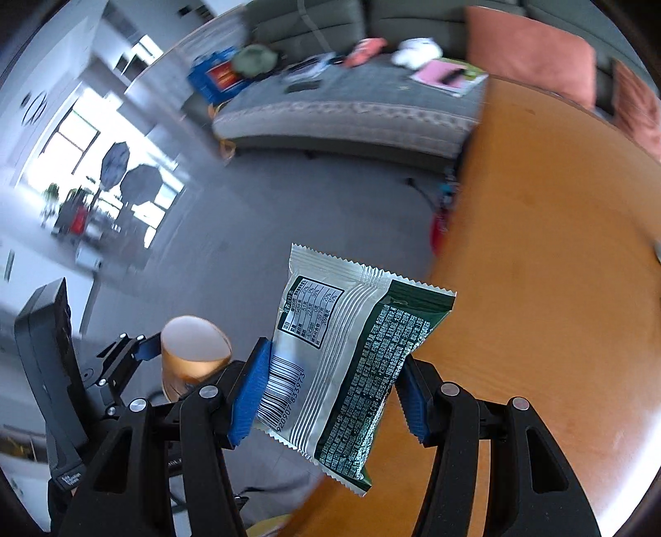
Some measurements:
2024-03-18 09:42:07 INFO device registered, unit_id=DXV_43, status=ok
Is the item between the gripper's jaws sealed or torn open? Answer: It looks sealed
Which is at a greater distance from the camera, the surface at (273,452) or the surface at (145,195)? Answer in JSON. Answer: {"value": "surface at (145,195)"}
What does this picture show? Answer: A black gripper with blue pads holds a silver and green packet beside a wooden table, with a grey sofa and a bright window in the background.
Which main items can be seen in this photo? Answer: Packet, gripper, wooden table, sofa, cushions, cup
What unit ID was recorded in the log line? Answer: DXV_43
